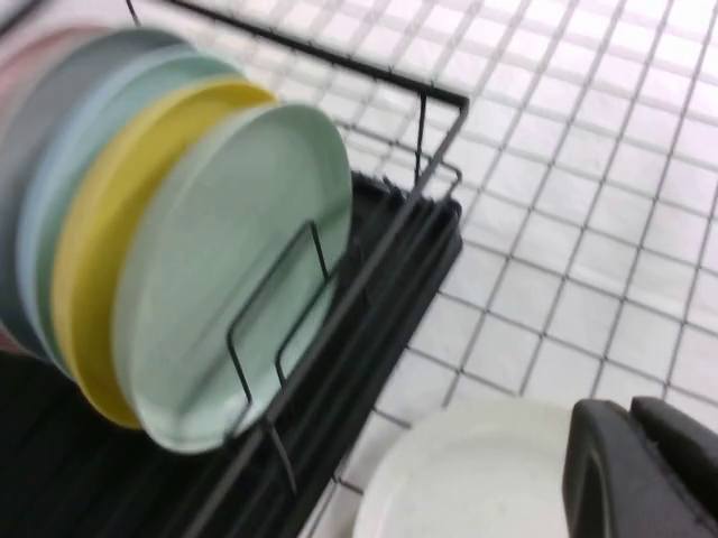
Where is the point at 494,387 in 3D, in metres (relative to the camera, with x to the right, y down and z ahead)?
(0.087, 0.073, 0.449)

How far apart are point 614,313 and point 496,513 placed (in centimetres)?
17.0

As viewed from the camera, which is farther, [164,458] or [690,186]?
[690,186]

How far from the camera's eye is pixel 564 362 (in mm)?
458

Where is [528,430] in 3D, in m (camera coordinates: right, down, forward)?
(0.102, 0.095, 0.418)

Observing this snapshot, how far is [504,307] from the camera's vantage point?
483mm

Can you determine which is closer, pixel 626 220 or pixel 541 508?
pixel 541 508

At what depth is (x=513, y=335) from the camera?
0.470 metres

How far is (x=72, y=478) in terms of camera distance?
0.414m

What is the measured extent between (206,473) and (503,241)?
26.8 cm

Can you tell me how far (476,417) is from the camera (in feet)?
1.386

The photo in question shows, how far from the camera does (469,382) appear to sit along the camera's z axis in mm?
451

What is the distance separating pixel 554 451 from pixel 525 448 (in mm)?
17

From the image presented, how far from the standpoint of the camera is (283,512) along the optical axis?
394mm

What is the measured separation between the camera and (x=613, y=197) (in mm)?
541

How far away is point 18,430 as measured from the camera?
431 mm

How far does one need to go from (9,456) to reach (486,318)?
31.9cm

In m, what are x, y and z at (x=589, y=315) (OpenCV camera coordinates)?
(0.159, 0.028, 0.479)

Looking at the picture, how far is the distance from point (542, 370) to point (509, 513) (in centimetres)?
9.9

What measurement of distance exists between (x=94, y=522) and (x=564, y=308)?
1.088ft
